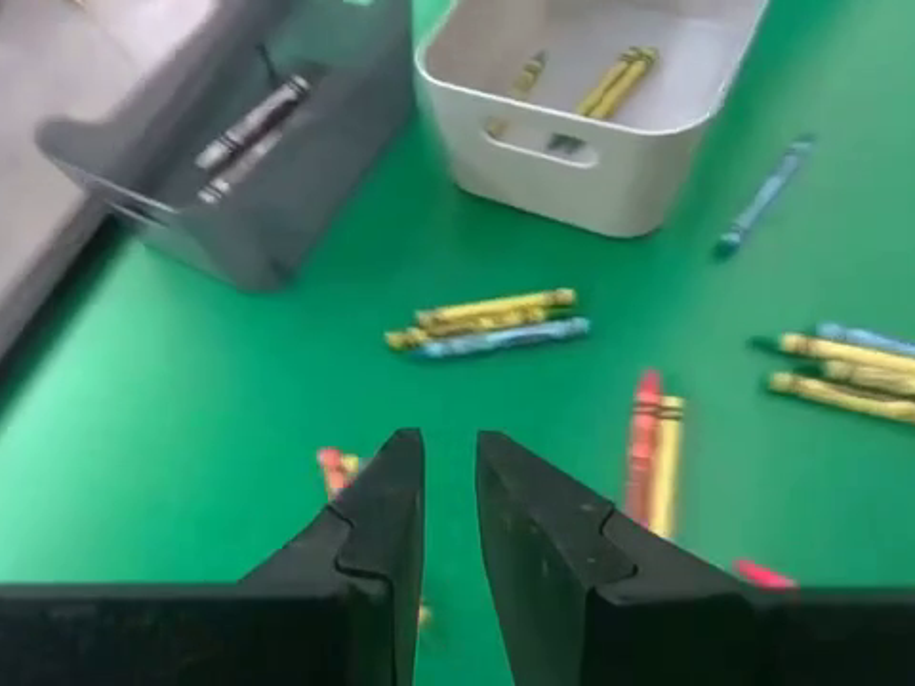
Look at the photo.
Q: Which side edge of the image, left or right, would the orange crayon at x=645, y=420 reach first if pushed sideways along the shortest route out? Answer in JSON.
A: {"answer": "right"}
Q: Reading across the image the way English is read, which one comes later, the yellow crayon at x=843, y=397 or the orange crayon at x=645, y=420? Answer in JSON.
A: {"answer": "the yellow crayon"}
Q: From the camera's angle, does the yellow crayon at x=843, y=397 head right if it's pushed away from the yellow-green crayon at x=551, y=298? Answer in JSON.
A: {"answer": "yes"}
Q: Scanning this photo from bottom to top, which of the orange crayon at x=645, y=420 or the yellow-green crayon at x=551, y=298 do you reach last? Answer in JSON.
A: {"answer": "the yellow-green crayon"}
